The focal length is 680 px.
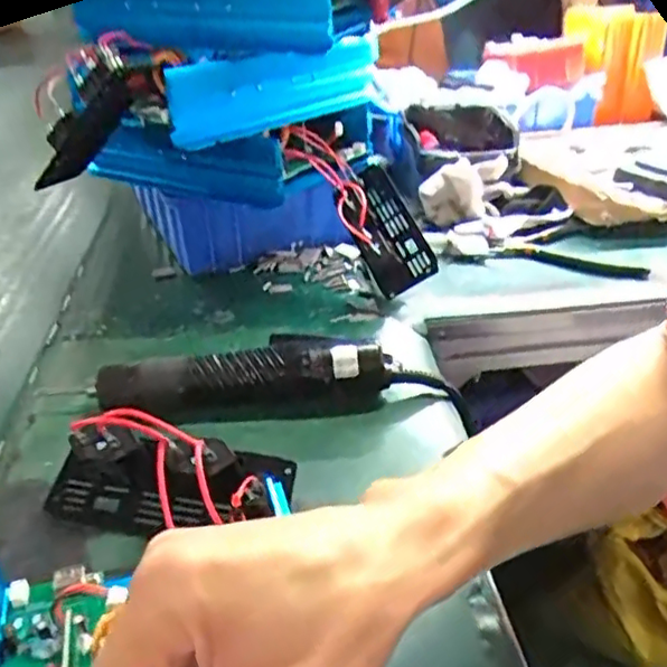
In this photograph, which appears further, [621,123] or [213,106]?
[621,123]

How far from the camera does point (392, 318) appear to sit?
0.59 metres

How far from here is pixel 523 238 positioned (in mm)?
666

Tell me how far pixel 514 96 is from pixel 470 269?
0.31 meters

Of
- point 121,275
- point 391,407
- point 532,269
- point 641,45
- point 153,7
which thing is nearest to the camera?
point 391,407

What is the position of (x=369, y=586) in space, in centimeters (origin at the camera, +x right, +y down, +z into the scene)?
(1.1, 7.8, 20.7)

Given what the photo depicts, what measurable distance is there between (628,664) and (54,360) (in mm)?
887

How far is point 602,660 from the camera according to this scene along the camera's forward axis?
38.03 inches

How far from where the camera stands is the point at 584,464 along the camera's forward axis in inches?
11.57

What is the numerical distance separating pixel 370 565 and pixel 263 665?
0.04 metres

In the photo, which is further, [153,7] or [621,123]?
[621,123]

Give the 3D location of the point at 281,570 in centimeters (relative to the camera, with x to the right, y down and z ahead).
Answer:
(-1.6, 7.2, 20.5)

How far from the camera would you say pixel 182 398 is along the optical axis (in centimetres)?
45.6

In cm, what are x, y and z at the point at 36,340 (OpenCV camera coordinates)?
(-39.9, 1.0, 90.7)

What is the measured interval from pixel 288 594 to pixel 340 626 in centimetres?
1.8

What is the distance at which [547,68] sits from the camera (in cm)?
85.3

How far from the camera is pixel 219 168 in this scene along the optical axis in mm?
573

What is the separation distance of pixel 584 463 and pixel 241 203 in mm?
409

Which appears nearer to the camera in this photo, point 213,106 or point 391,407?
point 391,407

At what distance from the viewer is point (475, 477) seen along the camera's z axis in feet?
0.86

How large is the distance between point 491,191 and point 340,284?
22.9 centimetres

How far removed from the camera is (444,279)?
0.64m

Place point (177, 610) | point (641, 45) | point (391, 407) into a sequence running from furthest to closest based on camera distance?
point (641, 45)
point (391, 407)
point (177, 610)
